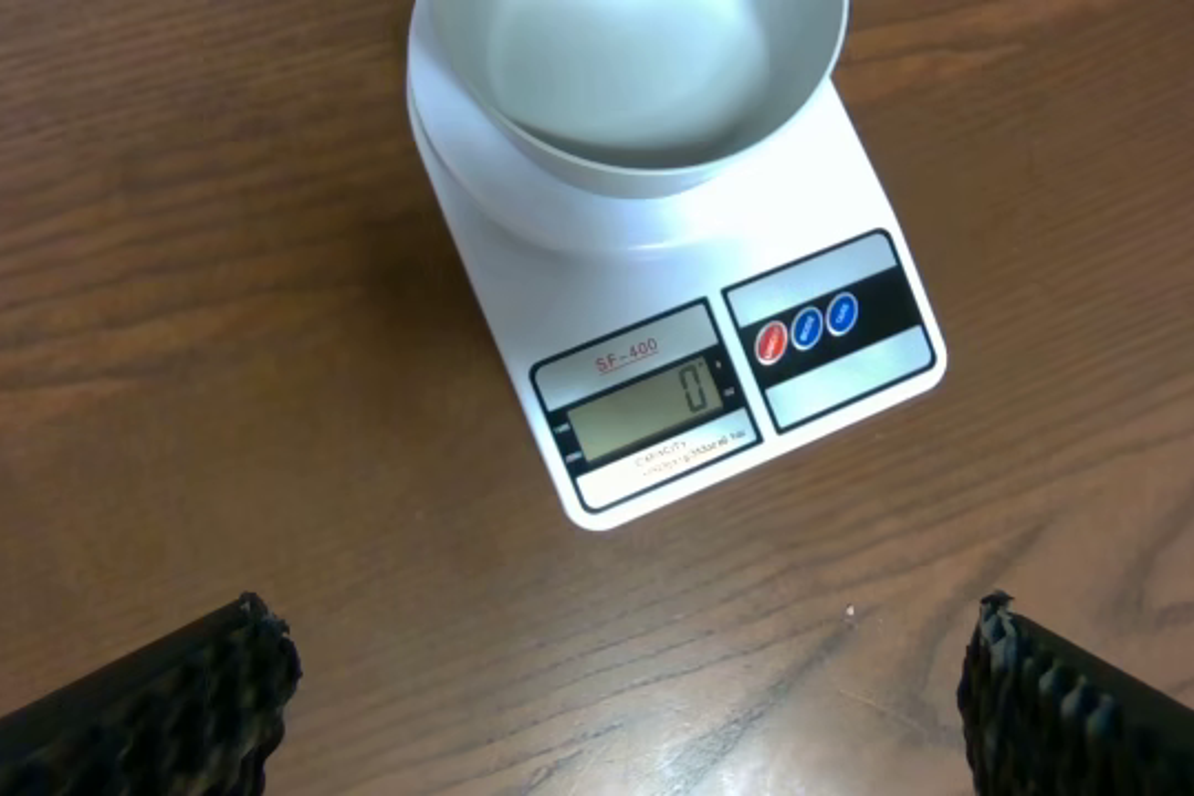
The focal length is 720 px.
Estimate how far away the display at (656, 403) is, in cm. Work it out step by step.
True span ≈ 5.1 cm
Edge pixels: (578, 435), (713, 381)
Span in the image = √((713 − 578)² + (435 − 381)²) = 145 px
Depth = focal length × true span / span in the image = 720 × 5.1 / 145 = 25.3 cm
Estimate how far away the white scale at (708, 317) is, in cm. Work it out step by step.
True span ≈ 15.0 cm
Edge pixels: (471, 284), (852, 129)
Span in the image = √((852 − 471)² + (284 − 129)²) = 411 px
Depth = focal length × true span / span in the image = 720 × 15.0 / 411 = 26.3 cm
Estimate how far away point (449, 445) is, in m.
0.258
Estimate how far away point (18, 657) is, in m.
0.235
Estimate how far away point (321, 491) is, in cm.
25.2
